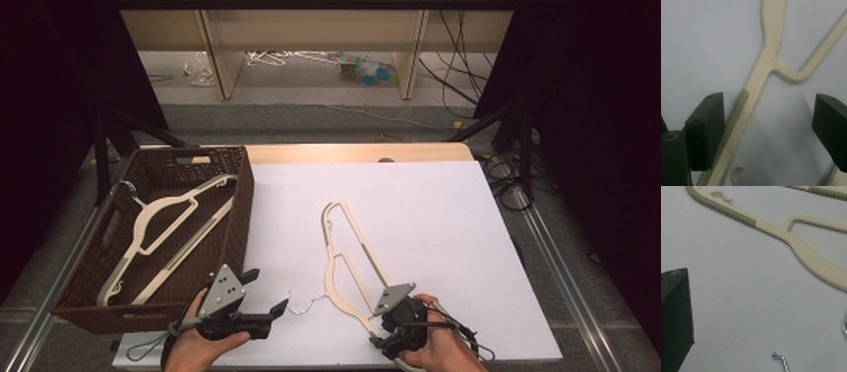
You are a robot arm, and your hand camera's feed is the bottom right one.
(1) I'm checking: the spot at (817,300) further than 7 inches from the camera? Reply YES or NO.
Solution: YES.
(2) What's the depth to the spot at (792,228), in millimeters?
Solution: Depth: 287 millimeters.
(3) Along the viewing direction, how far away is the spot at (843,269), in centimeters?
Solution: Around 24.6 centimeters.
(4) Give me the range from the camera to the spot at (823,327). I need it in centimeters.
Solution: Approximately 21.5 centimeters.
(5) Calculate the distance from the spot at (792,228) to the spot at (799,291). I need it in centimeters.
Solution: approx 7.3 centimeters
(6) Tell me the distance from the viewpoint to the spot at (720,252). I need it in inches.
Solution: 10.7 inches from the camera.
